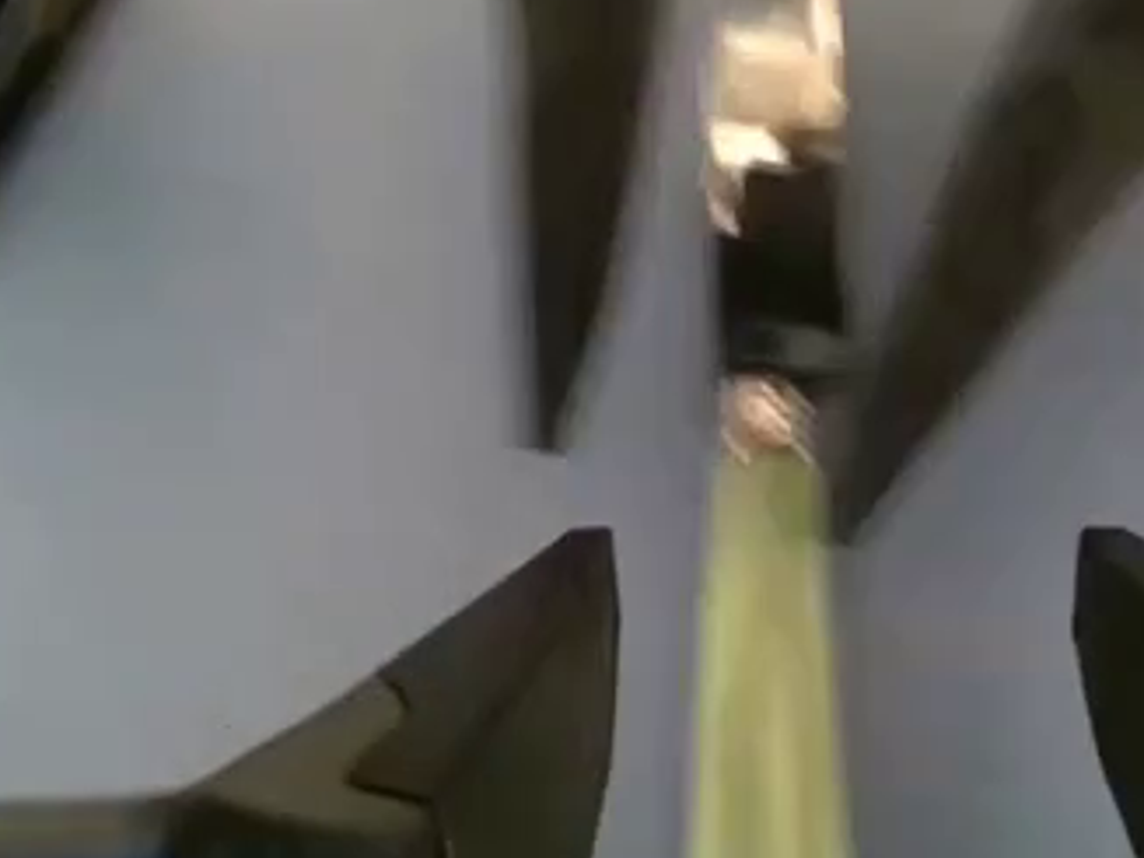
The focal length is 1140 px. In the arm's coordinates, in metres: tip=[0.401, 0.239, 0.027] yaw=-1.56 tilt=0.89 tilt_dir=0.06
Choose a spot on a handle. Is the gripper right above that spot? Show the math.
Handle: at (771, 667)
Spot straight below the gripper: (836, 679)
Gap right in the image ≈ -0.007 m
Gap up in the image ≈ 0.001 m
Image right, in the arm's axes = (cos(yaw), sin(yaw)) = (cos(-1.56), sin(-1.56)) = (0.011, -1.000)
Image up, in the arm's axes = (-sin(yaw), cos(yaw)) = (1.000, 0.011)
Move = gap right × image right + gap up × image up = -0.007 × (0.011, -1.000) + 0.001 × (1.000, 0.011) = (0.001, 0.007) m
Target = tip + move = (0.401, 0.239) + (0.001, 0.007) = (0.402, 0.246) m
Distance to move = √(0.001² + 0.007²) = 0.007 m
Lined up (within 0.02 m)? 0.007 < 0.02, so yes
